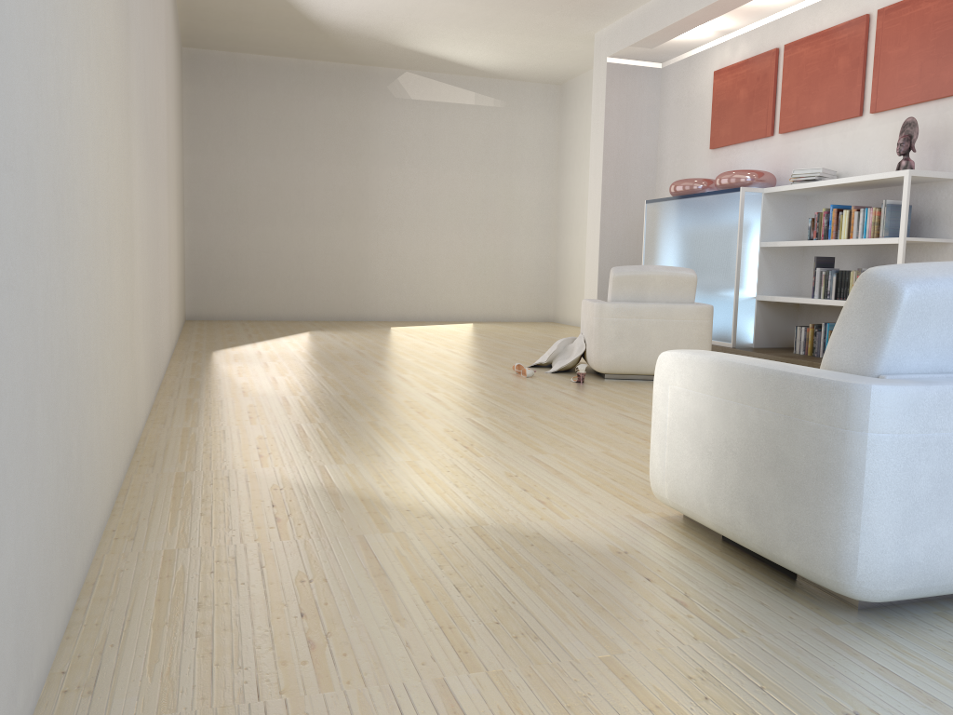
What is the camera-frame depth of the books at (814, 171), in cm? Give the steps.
Edge pixels: (792, 172), (836, 172)
Real size across the line of sight ≈ 37.0 cm
Apparent size = 836 − 792 = 44 px
Focal length ≈ 830 px
Distance from the camera = focal length × real size / apparent size = 830 × 37.0 / 44 = 698.0 cm
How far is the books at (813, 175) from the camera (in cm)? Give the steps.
Edge pixels: (790, 174), (837, 176)
Real size across the line of sight ≈ 38.7 cm
Apparent size = √((837 − 790)² + (176 − 174)²) = 47 px
Distance from the camera = focal length × real size / apparent size = 830 × 38.7 / 47 = 683.4 cm
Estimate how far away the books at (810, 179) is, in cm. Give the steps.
Edge pixels: (789, 179), (835, 178)
Real size across the line of sight ≈ 38.5 cm
Apparent size = √((835 − 789)² + (179 − 178)²) = 46 px
Distance from the camera = focal length × real size / apparent size = 830 × 38.5 / 46 = 694.7 cm
